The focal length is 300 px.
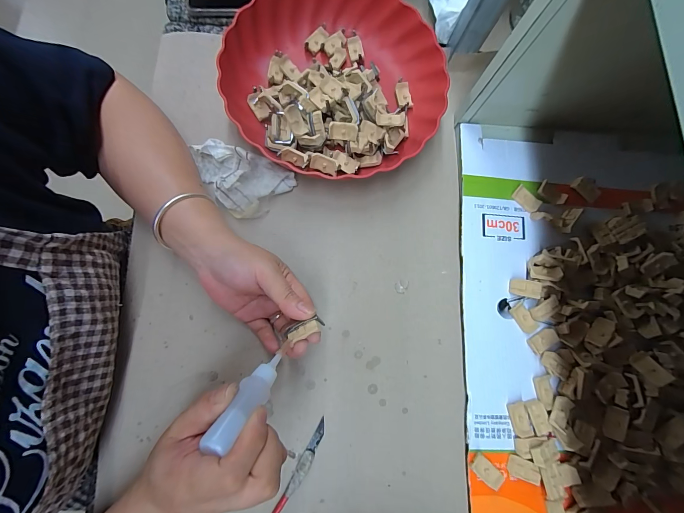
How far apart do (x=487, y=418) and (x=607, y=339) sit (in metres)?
0.147

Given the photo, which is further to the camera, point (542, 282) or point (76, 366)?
point (542, 282)

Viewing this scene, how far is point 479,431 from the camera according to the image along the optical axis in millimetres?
303

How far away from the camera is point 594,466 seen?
297 millimetres

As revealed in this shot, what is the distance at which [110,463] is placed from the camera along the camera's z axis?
0.280m

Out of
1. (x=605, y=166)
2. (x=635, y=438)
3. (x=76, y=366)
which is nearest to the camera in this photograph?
(x=76, y=366)

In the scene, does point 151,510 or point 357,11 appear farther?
point 357,11

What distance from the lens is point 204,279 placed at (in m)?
0.280

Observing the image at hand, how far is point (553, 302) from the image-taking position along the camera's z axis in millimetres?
324

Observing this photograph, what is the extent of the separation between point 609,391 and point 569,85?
0.312 metres

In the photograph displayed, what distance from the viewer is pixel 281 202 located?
1.127ft

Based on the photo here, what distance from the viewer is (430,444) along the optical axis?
1.020 feet

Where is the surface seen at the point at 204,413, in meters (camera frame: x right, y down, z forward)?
(-0.090, 0.102, 0.197)

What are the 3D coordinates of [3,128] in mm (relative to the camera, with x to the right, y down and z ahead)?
(-219, -83, 194)

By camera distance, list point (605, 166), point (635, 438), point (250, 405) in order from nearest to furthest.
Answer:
point (250, 405) < point (635, 438) < point (605, 166)

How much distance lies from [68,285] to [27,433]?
0.100 m

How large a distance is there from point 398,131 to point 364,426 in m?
0.319

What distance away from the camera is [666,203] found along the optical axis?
14.33 inches

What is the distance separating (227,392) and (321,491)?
183mm

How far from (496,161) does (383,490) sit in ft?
1.224

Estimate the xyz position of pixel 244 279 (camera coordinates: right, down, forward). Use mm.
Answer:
(-84, 20, 261)

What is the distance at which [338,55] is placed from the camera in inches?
14.81
